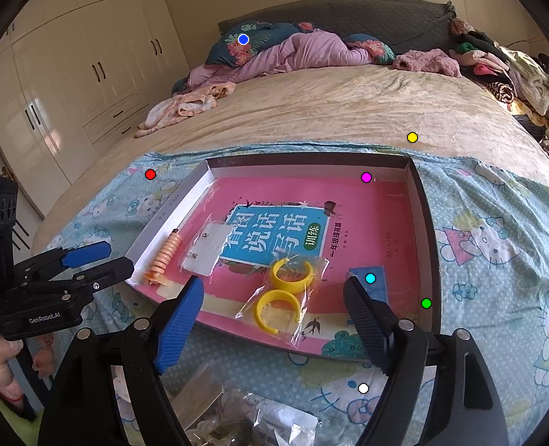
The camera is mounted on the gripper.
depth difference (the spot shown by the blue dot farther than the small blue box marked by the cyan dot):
79.9 centimeters
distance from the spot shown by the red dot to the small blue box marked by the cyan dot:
48.2 centimeters
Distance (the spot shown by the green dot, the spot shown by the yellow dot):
32.9 centimeters
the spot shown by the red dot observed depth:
44.0 centimeters
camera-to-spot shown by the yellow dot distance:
33.0 centimeters
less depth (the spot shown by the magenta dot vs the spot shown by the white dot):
the spot shown by the white dot
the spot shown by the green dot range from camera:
12.9 centimeters
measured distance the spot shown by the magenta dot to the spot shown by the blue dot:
125.7 centimeters
